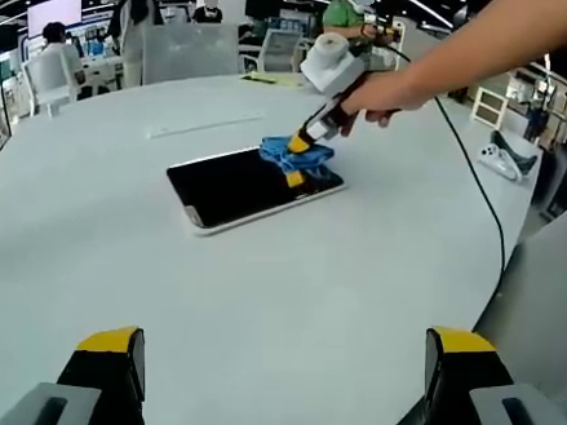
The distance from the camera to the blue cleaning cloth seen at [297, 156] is 43.8 centimeters.
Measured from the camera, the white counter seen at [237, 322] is 22.2 centimeters away.
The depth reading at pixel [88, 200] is 33.0 centimeters.
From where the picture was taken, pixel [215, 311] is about 22.8 centimeters away.
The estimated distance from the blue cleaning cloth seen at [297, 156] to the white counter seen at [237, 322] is 29.1 centimeters.
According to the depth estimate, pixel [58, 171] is 38.7 centimeters from the camera.
